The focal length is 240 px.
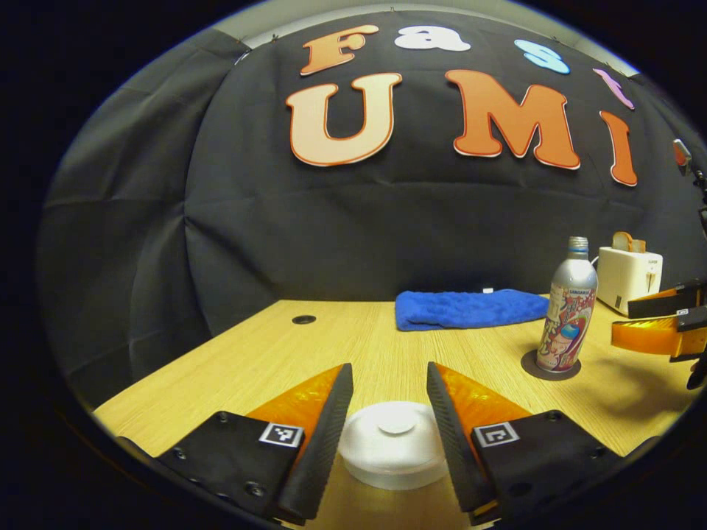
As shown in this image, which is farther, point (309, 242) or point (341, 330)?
point (309, 242)

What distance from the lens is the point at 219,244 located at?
629 millimetres

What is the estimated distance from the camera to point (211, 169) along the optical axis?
581 mm

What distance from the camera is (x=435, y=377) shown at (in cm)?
11.5

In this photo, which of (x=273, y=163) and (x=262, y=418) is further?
(x=273, y=163)

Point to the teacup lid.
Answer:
(395, 442)

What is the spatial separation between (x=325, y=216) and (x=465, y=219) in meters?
0.354

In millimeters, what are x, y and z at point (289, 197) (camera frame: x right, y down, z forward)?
(-179, -206, 601)

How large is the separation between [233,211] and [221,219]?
0.048m

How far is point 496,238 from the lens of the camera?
50.9 centimetres

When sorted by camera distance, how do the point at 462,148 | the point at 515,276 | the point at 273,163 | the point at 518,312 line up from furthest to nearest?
the point at 273,163, the point at 515,276, the point at 462,148, the point at 518,312

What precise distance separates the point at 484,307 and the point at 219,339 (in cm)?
54.2

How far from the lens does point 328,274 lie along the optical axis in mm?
640

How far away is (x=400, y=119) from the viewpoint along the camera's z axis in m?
0.481

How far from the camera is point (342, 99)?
1.654 feet

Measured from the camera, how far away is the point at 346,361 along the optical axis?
327 mm

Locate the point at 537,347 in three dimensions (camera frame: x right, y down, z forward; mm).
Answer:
(284, 150, 266)

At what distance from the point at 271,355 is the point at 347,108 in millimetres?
679
